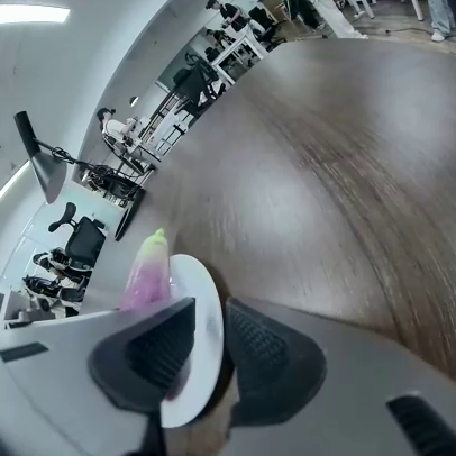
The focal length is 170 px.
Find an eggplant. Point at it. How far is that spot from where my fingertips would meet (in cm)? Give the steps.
Where the fingertips would meet: pixel (201, 298), depth ≈ 10.7 cm
Eggplant: pixel (148, 268), depth ≈ 15.2 cm
Forward = object depth - fingertip depth = 15.2 - 10.7 = 4.5 cm
Right of the fingertips ≈ -5.2 cm
Down from the fingertips ≈ -0.5 cm
Straight-line distance = √(forward² + right² + down²) = √(4.5² + (-5.2)² + (-0.5)²) = 6.9 cm
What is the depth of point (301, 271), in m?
0.09
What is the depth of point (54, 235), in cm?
334.6
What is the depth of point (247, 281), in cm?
11.0
